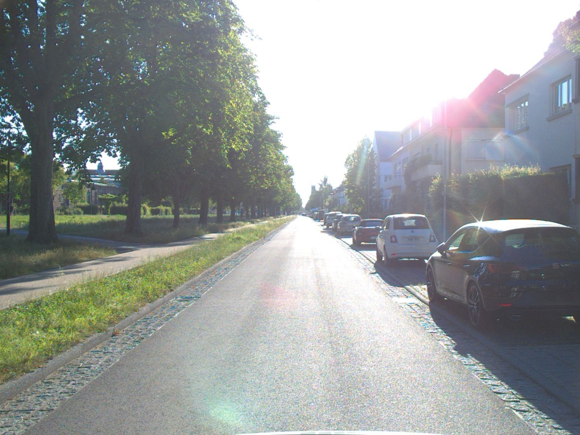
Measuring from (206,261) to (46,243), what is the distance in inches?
217

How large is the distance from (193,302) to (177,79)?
16.2 meters

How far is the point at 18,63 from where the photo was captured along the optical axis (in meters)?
17.9

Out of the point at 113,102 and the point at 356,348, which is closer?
the point at 356,348

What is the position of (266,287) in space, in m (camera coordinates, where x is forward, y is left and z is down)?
(12.65, 0.50, 1.44)

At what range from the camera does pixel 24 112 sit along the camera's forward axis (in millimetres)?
18700

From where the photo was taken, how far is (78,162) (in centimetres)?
2863

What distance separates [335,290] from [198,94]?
503 inches

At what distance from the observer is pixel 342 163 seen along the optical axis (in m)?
73.4

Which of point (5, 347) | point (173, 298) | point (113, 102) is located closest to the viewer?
point (5, 347)

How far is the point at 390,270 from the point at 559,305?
9.44m

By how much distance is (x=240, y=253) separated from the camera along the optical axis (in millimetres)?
22757

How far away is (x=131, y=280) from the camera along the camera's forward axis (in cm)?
1233

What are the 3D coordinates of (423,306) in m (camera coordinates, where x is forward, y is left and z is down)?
(10.26, -2.37, 1.49)

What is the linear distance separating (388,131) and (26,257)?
67.0m

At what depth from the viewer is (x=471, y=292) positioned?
8.20m

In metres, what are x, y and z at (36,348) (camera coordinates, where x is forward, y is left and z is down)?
(6.29, 2.67, 1.31)

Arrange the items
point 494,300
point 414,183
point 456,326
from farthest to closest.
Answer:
point 414,183, point 456,326, point 494,300

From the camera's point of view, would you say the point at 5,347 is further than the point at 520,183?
No

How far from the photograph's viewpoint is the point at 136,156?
93.6 feet

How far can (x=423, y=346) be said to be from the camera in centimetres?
704

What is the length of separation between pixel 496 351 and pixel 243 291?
628 centimetres

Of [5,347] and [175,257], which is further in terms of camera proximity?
[175,257]
